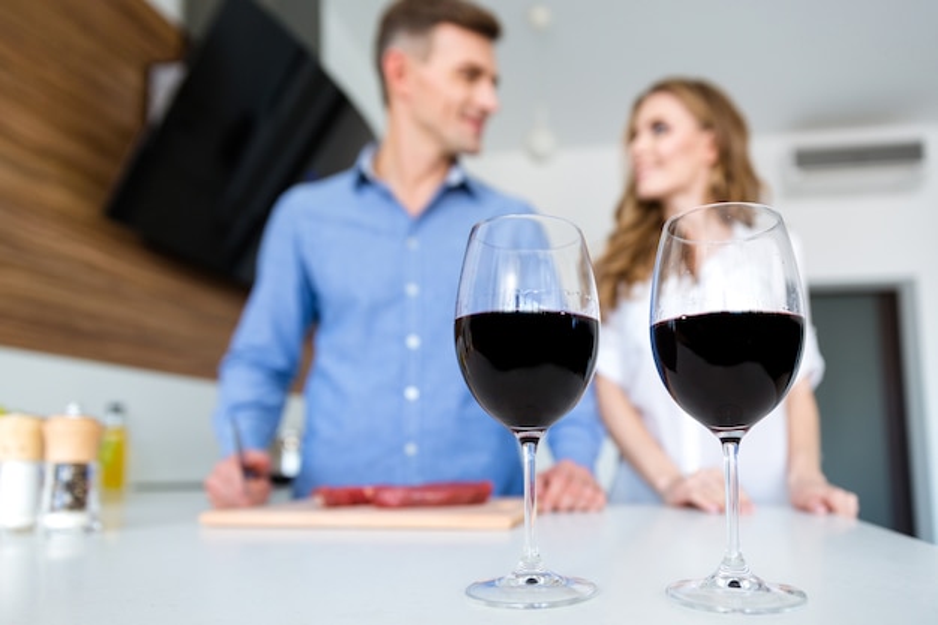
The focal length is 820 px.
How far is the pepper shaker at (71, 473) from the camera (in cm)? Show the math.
Edges: (72, 403), (69, 528)
Physical size ≈ 13.9 cm
Size in pixels = √((72 − 69)² + (528 − 403)²) = 125 px
Depth = focal length × physical size ÷ size in pixels = 820 × 13.9 ÷ 125 = 91.2 cm
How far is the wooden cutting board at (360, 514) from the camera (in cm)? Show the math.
Edges: (200, 514), (523, 512)
Physical size ≈ 35.0 cm
Size in pixels = √((523 − 200)² + (514 − 512)²) = 323 px
Depth = focal length × physical size ÷ size in pixels = 820 × 35.0 ÷ 323 = 88.9 cm
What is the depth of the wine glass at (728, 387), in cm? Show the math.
Edges: (728, 204), (728, 612)
Physical size ≈ 27.1 cm
Size in pixels = 612 − 204 = 408 px
Depth = focal length × physical size ÷ size in pixels = 820 × 27.1 ÷ 408 = 54.5 cm
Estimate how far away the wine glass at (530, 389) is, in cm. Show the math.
Edges: (527, 213), (527, 608)
Physical size ≈ 27.2 cm
Size in pixels = 608 − 213 = 395 px
Depth = focal length × physical size ÷ size in pixels = 820 × 27.2 ÷ 395 = 56.5 cm
